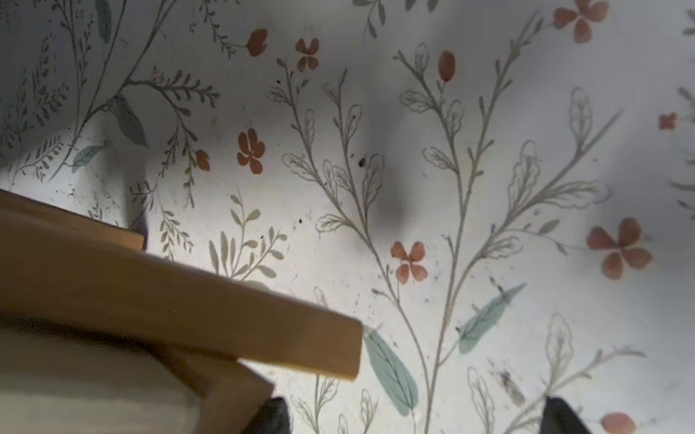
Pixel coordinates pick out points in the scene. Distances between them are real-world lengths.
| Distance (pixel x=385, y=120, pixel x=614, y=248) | 75 mm |
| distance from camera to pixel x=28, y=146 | 324 mm |
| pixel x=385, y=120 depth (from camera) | 147 mm |
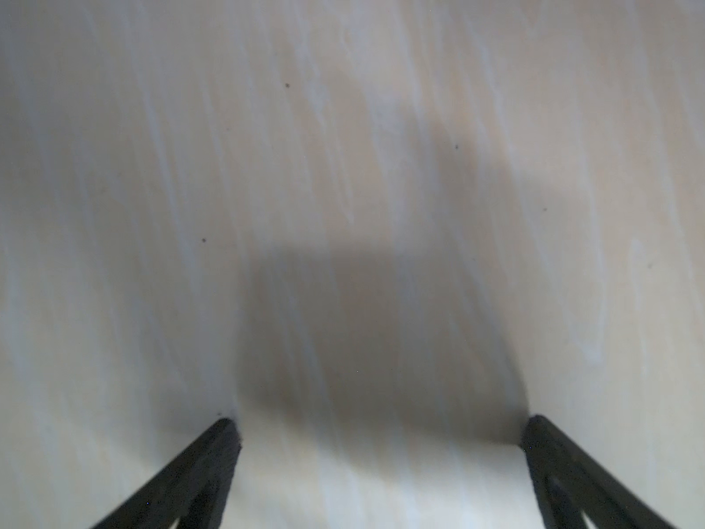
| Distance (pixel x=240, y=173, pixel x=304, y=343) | 56 mm |
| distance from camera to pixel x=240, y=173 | 100 mm |
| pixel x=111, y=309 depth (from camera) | 105 mm |
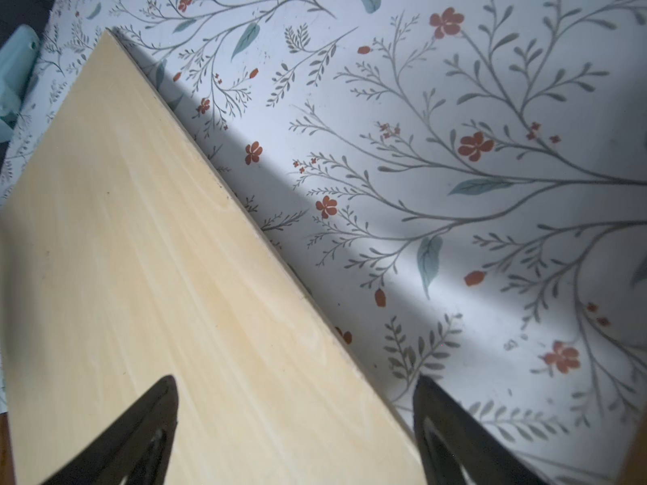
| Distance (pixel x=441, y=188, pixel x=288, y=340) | 118 mm |
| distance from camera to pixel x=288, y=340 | 140 mm |
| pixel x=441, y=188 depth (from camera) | 164 mm |
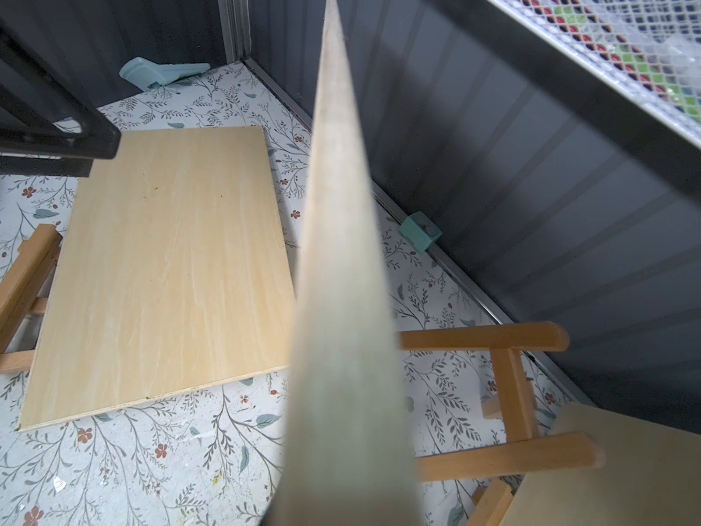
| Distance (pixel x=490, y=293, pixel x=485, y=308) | 34 mm |
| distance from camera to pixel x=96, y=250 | 388 mm |
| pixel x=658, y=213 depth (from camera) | 314 mm |
